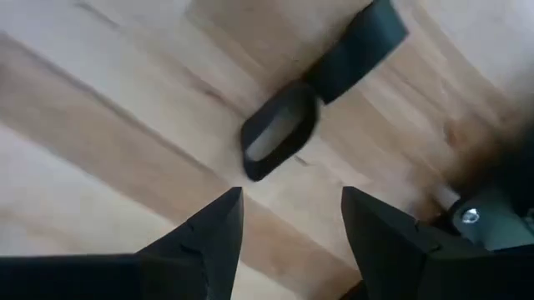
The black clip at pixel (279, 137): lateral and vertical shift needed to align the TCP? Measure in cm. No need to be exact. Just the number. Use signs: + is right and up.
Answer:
[-1, 1]
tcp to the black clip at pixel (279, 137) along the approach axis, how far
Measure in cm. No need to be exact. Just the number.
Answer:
4
